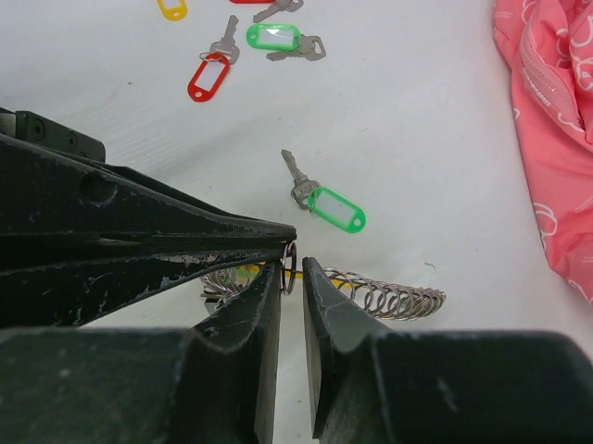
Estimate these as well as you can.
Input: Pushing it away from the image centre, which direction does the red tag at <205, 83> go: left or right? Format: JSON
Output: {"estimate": "left"}
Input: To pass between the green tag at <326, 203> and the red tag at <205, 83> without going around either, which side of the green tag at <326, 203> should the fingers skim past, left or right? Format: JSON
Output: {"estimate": "left"}
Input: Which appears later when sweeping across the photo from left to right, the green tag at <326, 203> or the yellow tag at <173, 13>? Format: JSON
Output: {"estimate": "the green tag"}
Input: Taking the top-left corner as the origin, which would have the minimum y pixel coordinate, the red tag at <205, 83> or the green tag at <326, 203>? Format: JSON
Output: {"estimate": "the red tag"}
